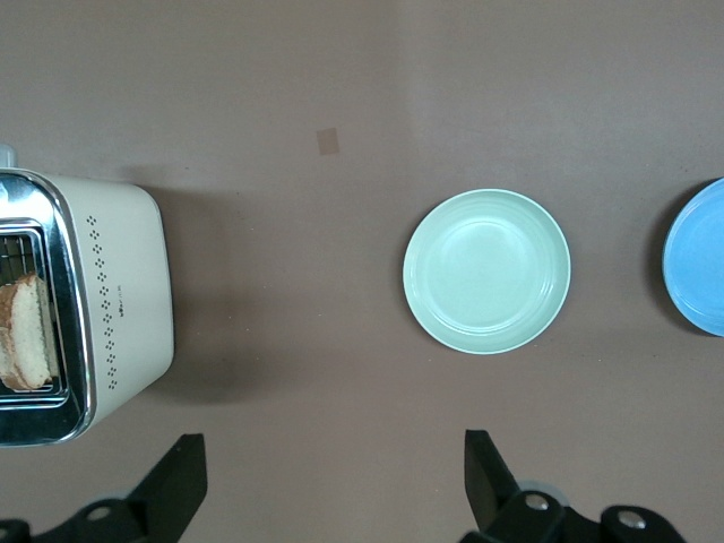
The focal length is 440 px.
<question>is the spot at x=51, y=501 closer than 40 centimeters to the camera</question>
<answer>no</answer>
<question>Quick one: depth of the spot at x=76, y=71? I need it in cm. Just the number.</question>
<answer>52.5</answer>
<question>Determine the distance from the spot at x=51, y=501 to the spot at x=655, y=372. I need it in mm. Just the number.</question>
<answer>831</answer>
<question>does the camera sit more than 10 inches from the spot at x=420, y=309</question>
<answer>yes</answer>
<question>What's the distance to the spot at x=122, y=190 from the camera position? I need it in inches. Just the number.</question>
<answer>18.7</answer>
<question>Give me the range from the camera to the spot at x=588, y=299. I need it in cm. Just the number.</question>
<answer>54.7</answer>
